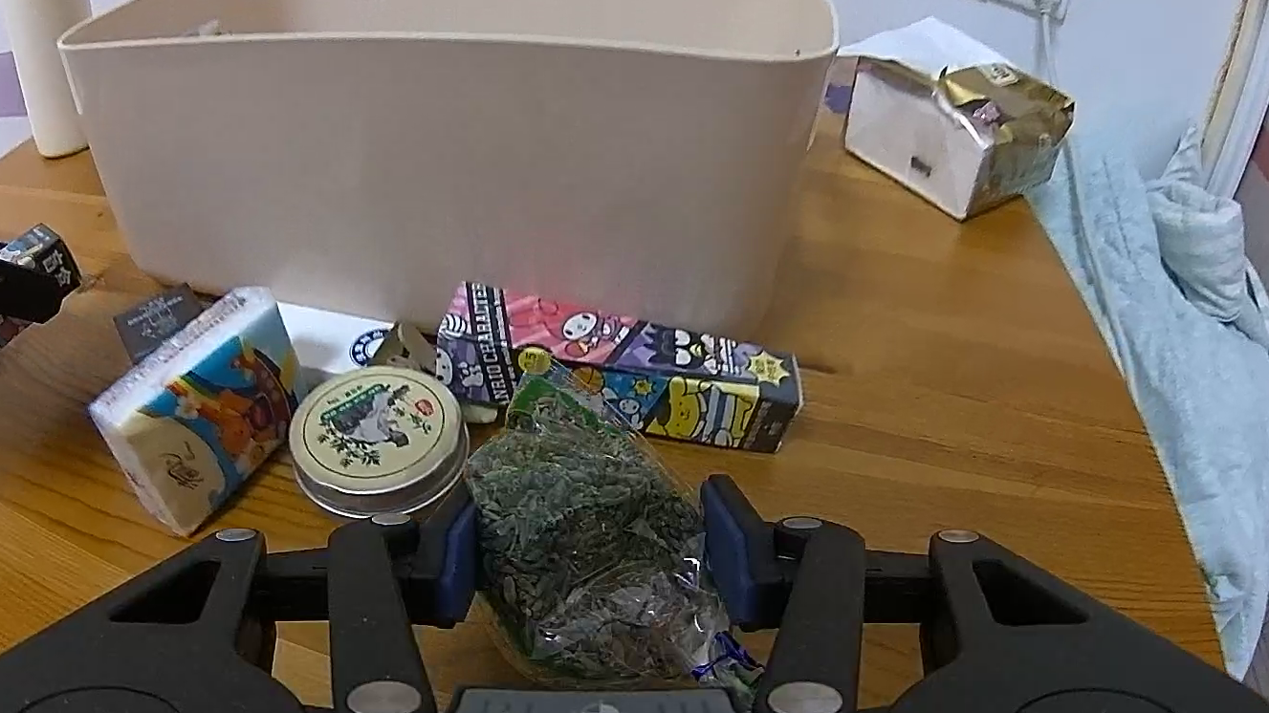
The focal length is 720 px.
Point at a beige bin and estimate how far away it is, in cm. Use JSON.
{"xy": [401, 119], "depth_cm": 19.1}
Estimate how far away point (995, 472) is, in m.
0.222
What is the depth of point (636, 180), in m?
0.196
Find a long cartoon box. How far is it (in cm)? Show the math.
Pixel: (671, 382)
Opposite edges: (438, 335), (799, 407)
Apparent size = √((799 - 438)² + (407 - 335)²) = 368 px
True size ≈ 11.3 cm
Distance = focal length · true size / apparent size = 720 · 11.3 / 368 = 22.1 cm
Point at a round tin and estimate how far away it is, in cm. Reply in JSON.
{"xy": [379, 439], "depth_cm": 19.7}
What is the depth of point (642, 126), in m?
0.184
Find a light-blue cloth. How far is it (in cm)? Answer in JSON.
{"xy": [1160, 270], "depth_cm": 39.8}
